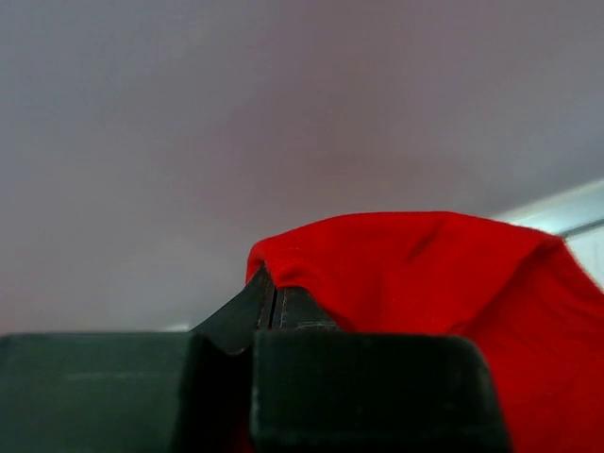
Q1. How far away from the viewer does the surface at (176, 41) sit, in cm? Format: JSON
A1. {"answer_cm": 13.0}

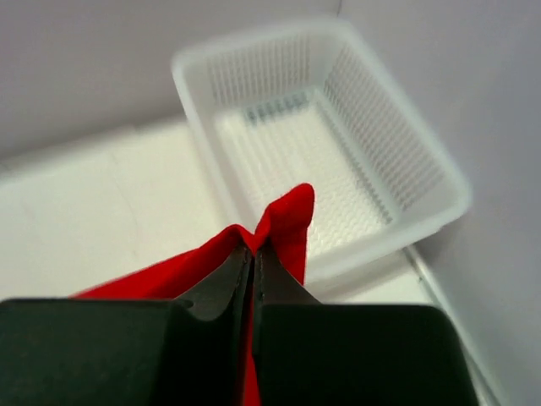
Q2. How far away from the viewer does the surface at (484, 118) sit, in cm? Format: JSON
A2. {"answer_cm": 32.8}

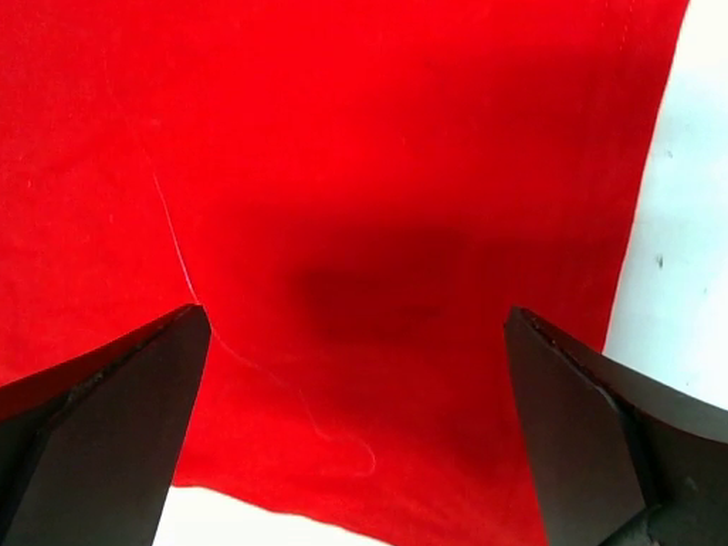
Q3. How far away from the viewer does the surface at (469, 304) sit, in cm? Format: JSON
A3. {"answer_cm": 18.5}

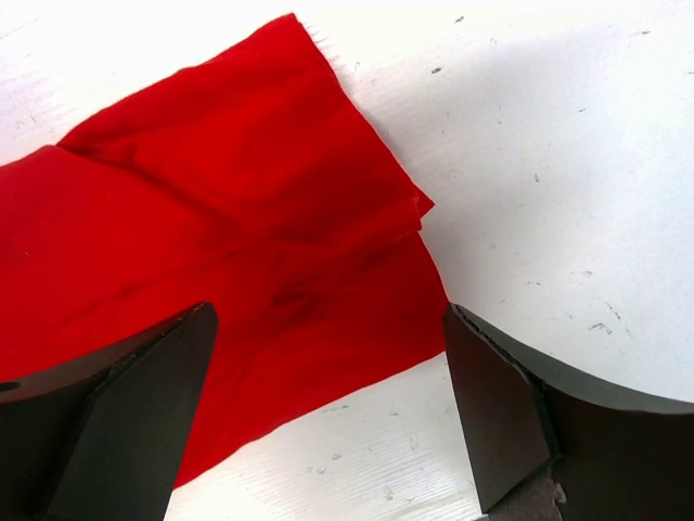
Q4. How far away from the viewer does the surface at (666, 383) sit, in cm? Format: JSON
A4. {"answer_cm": 27.3}

